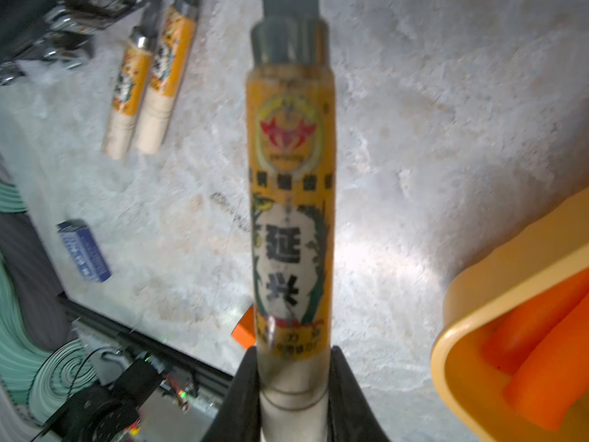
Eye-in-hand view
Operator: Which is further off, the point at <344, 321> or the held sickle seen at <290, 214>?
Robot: The point at <344, 321>.
